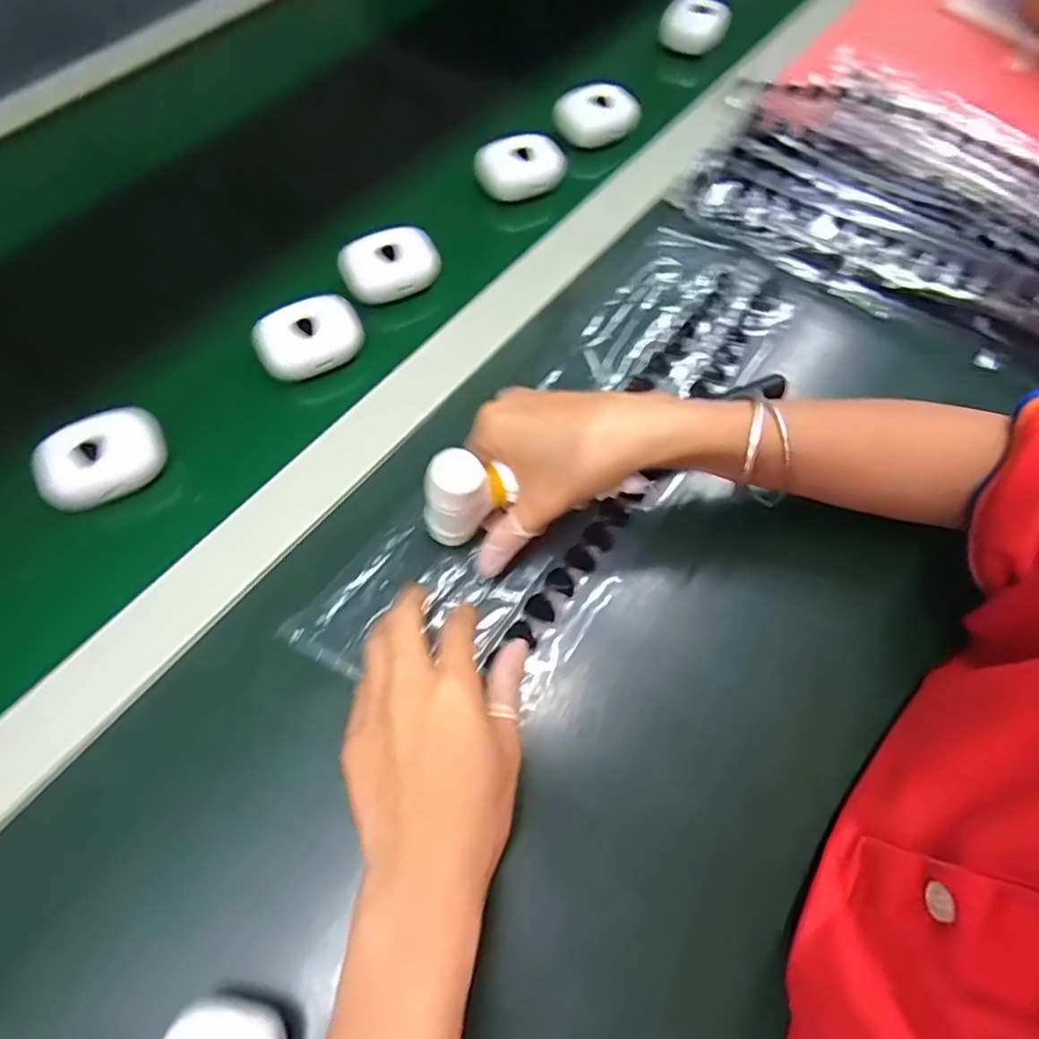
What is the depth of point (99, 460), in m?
0.330
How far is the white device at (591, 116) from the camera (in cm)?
48.7
